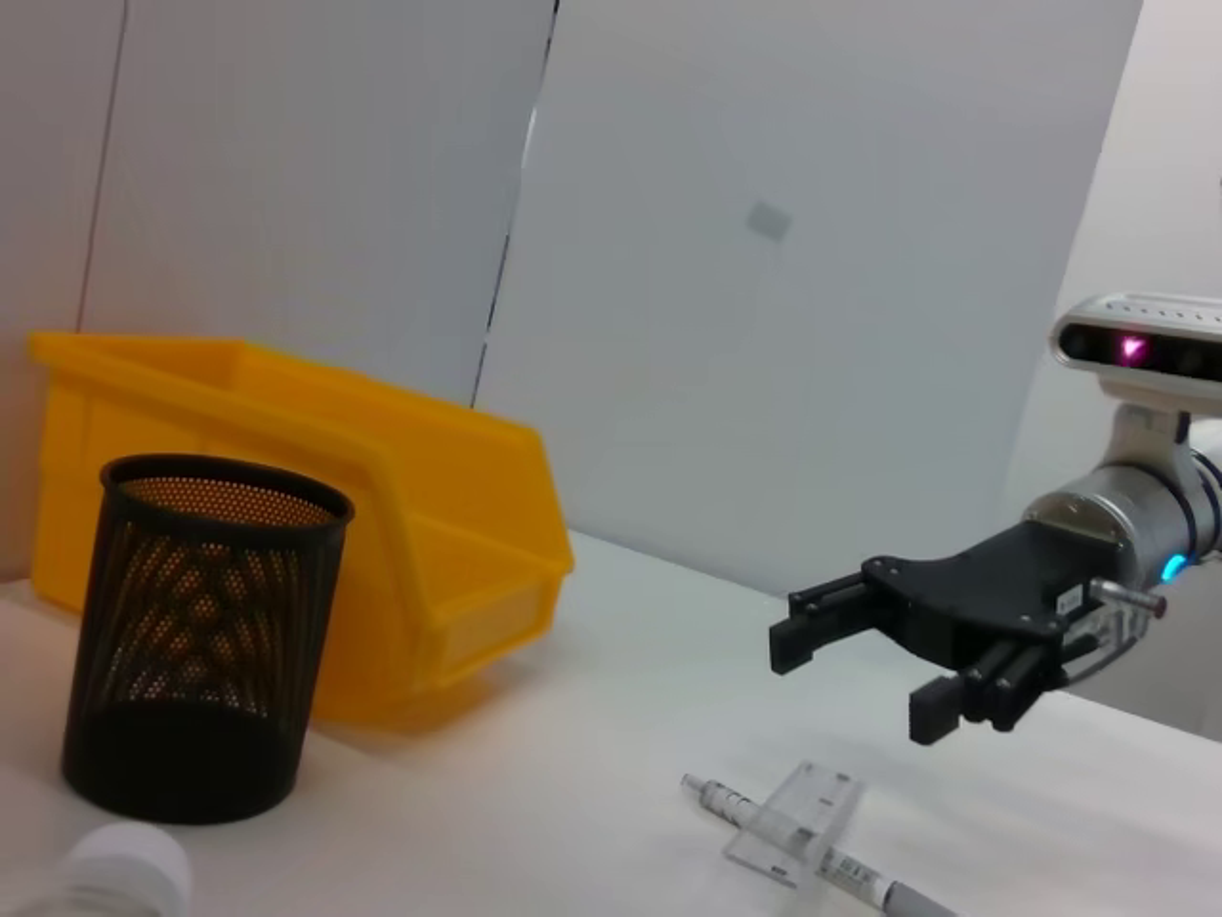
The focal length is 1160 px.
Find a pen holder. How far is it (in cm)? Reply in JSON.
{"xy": [193, 660], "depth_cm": 37.4}
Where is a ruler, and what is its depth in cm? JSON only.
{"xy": [800, 828], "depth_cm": 46.0}
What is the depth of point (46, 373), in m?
0.537
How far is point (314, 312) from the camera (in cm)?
70.7
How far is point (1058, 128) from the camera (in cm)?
78.0
